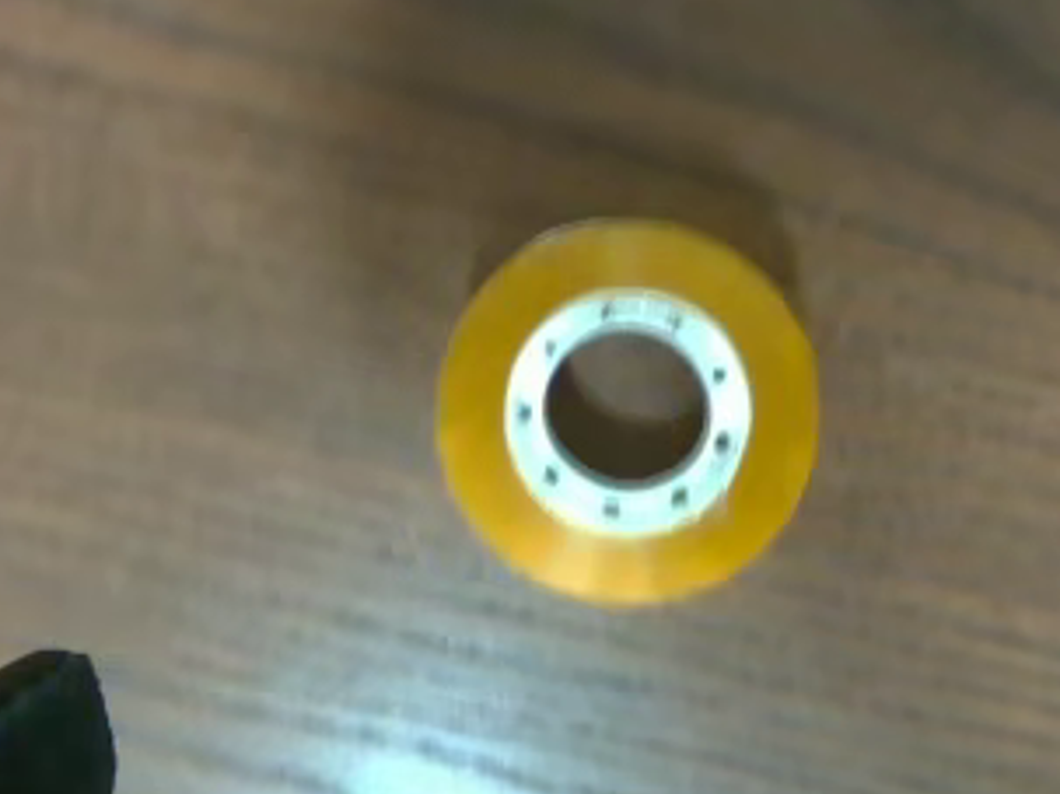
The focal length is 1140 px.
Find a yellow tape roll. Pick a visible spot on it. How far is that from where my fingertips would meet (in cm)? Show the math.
Where the fingertips would meet: at (612, 717), depth ≈ 9.5 cm
Yellow tape roll: at (627, 540), depth ≈ 16.5 cm
Ahead = object depth - fingertip depth = 16.5 - 9.5 = 7.0 cm
Right of the fingertips ≈ 0.2 cm
Down from the fingertips ≈ -0.1 cm
Total distance = √(ahead² + right² + down²) = √(7.0² + 0.2² + (-0.1)²) = 7.0 cm
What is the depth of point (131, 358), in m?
0.182
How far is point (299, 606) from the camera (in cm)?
18.3
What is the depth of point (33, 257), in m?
0.182
